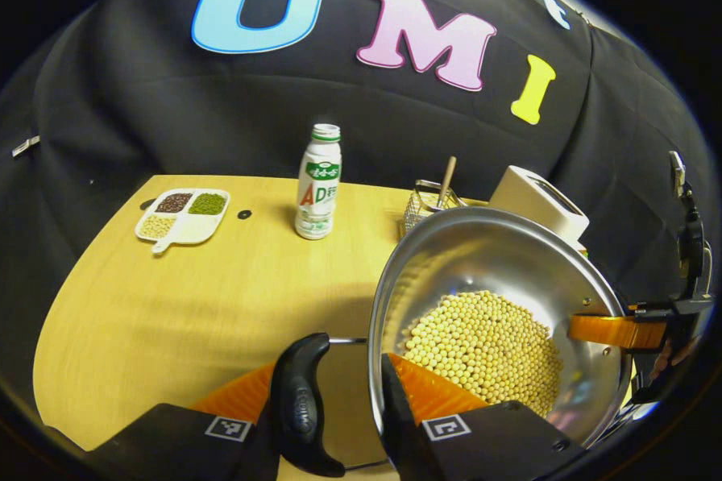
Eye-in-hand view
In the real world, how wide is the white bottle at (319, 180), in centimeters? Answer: 5.9
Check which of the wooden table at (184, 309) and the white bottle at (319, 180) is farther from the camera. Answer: white bottle
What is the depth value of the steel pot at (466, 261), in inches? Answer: 8.8
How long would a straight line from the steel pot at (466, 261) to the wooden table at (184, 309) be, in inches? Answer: 13.5
